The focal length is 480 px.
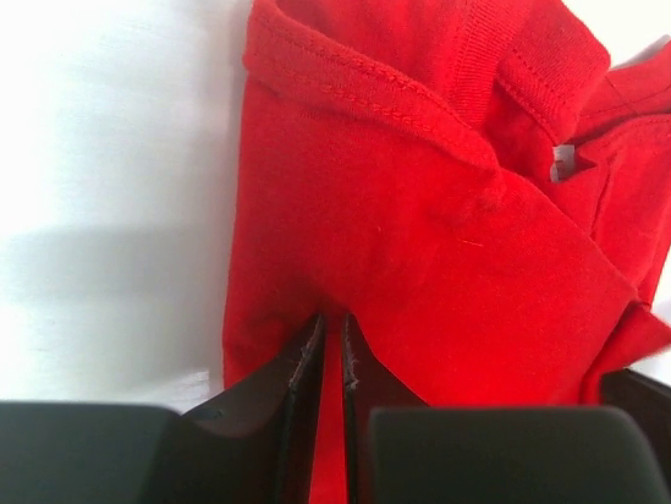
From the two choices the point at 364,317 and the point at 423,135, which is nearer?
the point at 423,135

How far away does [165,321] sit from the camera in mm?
129

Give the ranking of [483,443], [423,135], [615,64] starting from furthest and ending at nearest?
[615,64]
[423,135]
[483,443]

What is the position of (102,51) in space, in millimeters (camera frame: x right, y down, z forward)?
(-51, -43, 106)

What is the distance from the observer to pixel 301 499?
0.10 m

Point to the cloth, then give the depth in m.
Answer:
(449, 228), 0.149 m

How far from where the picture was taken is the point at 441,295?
0.518ft

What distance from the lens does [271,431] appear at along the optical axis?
64 mm

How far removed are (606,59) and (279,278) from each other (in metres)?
0.12

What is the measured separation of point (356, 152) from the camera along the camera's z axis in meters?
0.12

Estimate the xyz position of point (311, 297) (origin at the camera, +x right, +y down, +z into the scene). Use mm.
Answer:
(-7, 13, 133)

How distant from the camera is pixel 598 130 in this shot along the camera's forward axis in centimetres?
18.3

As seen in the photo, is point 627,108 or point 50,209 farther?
point 627,108

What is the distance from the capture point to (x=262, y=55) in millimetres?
111

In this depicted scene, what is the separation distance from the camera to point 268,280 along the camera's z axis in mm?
127

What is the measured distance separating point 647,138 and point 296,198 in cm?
16.2

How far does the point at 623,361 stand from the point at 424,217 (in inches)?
6.45

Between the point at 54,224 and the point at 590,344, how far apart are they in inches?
8.37
